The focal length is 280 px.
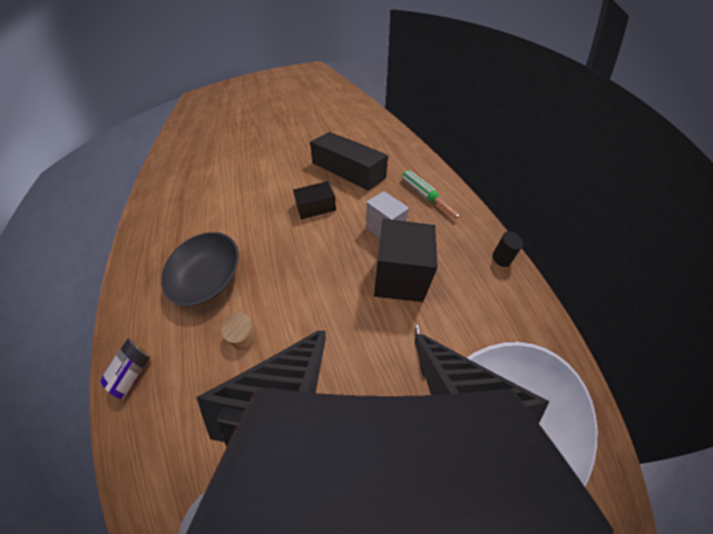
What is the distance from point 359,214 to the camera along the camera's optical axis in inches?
14.17

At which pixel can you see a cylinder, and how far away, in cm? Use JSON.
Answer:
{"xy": [240, 330], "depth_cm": 24.1}

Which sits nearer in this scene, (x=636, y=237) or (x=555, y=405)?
(x=555, y=405)

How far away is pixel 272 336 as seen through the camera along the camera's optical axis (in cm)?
26.0

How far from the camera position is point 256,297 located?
0.937ft

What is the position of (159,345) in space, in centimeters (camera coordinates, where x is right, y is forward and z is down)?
(-21.8, 24.6, 8.7)

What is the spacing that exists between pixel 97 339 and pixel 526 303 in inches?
21.16

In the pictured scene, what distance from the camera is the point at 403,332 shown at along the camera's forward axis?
10.39 inches

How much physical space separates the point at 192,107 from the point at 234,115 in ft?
0.862

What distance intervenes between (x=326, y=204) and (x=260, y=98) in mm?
554

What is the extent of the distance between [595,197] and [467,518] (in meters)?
0.652

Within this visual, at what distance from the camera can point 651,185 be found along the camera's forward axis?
280 mm

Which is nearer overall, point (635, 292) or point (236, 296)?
point (236, 296)

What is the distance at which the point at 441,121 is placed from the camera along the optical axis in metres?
0.860

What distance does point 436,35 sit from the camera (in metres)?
0.672

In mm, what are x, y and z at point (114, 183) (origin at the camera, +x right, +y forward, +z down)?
(-2181, 1749, -757)

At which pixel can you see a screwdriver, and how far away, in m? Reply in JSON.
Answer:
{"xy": [426, 191], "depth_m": 0.367}

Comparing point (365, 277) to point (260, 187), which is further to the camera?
point (260, 187)

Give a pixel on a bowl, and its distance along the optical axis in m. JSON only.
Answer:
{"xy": [199, 268], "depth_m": 0.303}

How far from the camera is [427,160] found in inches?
17.39

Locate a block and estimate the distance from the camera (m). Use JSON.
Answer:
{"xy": [406, 260], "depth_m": 0.237}

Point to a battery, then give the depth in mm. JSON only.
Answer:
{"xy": [124, 368], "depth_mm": 199}
